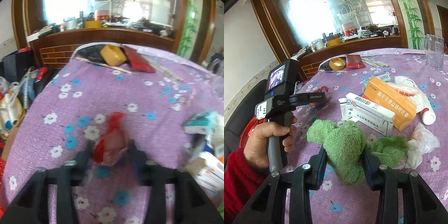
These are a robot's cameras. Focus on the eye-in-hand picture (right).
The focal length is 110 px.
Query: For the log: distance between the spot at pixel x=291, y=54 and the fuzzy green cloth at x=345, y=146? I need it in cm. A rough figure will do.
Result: 140 centimeters
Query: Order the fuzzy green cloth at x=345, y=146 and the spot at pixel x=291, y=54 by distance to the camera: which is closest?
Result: The fuzzy green cloth at x=345, y=146
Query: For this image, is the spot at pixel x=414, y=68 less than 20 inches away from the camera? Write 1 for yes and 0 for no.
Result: 1
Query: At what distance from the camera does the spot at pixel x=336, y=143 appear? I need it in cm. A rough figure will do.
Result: 10 centimeters
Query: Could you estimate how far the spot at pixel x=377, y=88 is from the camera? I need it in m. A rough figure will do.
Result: 0.17 meters
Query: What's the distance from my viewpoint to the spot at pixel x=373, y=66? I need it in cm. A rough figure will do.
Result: 41 centimeters
